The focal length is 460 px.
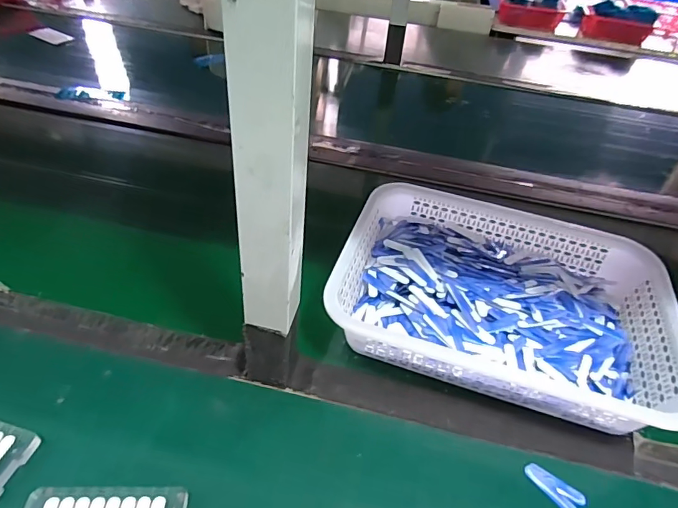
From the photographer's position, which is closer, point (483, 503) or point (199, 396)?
point (483, 503)

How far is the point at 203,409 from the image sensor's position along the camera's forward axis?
17.48 inches

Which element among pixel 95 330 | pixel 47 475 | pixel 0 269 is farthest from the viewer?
pixel 0 269

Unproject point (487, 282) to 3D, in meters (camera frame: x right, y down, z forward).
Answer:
(0.176, 0.034, 0.538)

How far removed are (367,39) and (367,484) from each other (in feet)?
6.851

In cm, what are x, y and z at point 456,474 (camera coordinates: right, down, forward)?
(10.6, 20.0, 41.0)

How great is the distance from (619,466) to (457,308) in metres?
0.210

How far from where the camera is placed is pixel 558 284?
56.0 centimetres

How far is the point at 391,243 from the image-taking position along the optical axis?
0.584 metres

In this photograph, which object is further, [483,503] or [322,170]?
[322,170]

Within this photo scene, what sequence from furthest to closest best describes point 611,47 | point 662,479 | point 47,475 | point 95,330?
point 611,47, point 95,330, point 662,479, point 47,475

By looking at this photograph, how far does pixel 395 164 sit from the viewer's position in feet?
2.644

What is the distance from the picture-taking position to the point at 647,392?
0.460 m

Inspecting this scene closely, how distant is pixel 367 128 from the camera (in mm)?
1233

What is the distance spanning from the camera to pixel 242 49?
24.7 centimetres

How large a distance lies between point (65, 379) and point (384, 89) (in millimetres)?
993

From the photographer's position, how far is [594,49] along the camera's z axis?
1.552 metres

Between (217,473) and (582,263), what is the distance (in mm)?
500

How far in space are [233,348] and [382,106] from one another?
2.940ft

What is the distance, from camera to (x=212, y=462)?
15.97 inches

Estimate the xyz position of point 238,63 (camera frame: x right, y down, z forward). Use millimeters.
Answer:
(-56, -105, 253)

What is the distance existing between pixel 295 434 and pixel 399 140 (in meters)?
0.992

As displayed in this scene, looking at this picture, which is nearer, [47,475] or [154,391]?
[47,475]
